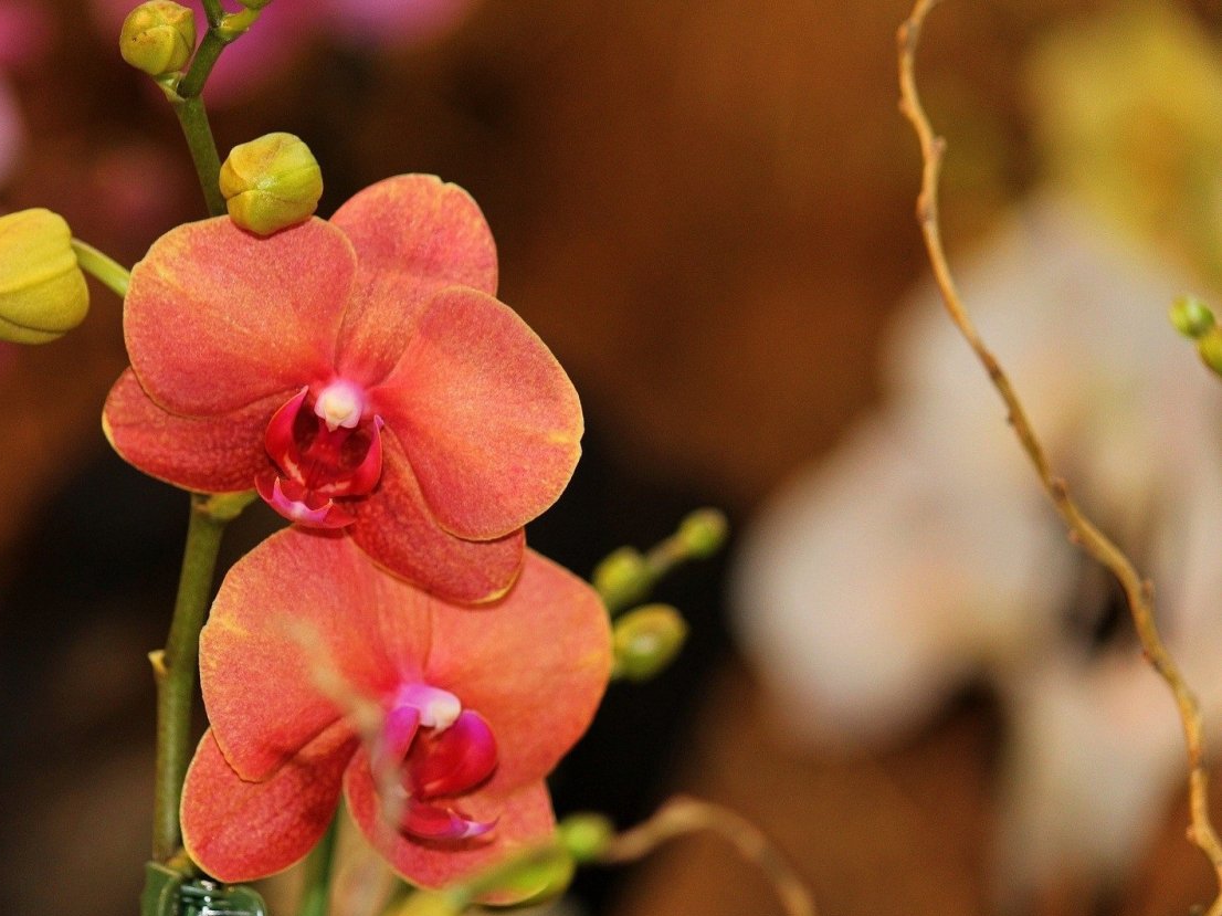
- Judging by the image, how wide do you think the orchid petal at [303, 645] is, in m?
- 0.034 metres.
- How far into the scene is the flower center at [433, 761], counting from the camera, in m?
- 0.367 metres.
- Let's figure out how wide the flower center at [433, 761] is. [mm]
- 19 millimetres.
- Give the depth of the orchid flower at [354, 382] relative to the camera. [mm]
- 362 millimetres.
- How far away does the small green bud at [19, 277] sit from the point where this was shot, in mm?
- 348 millimetres.
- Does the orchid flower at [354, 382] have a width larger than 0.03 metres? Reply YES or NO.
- YES.
